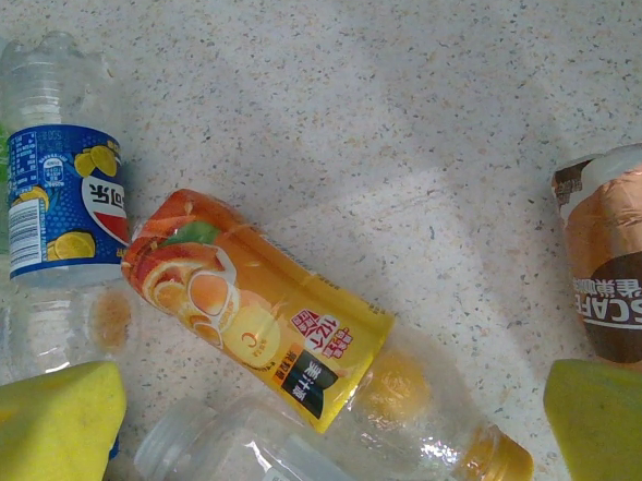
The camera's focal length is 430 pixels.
Going to the blue-labelled bottle at (x=63, y=191) after the orange-and-yellow labelled bottle at (x=254, y=317), would the gripper head left or right?
left
To help a person at the camera spot the brown coffee bottle at (x=625, y=274), should I tell them it's right or left of the blue-labelled bottle at (x=63, y=191)?
right
If the frame were rotated by one half-turn, where would the orange-and-yellow labelled bottle at (x=254, y=317) sit relative to the brown coffee bottle at (x=625, y=274), left or right?
right
Suppose you tipped the photo onto its side so its top edge faced right. Which of the blue-labelled bottle at (x=63, y=191) or the brown coffee bottle at (x=625, y=274) would sit nearer the right edge?
the blue-labelled bottle
